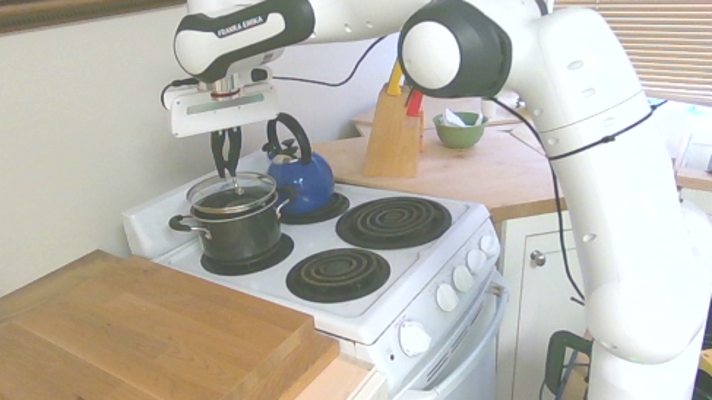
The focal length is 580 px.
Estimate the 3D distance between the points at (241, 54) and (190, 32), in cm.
8.7
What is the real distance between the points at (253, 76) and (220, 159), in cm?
16.8
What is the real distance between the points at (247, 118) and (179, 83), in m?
0.136
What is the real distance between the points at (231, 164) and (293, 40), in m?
0.391
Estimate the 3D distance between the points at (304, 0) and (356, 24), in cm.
6.8
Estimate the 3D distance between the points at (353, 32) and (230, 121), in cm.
37.0
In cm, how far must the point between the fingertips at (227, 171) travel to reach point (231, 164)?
2.2
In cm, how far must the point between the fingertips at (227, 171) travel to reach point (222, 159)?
3.4
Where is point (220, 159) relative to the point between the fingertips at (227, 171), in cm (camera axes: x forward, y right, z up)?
-3.1, -0.8, 2.0
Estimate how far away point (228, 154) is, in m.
1.064
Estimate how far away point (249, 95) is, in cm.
102.6
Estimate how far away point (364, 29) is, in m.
0.720
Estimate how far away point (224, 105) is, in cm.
101.2
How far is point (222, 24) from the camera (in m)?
0.775
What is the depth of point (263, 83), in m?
1.018
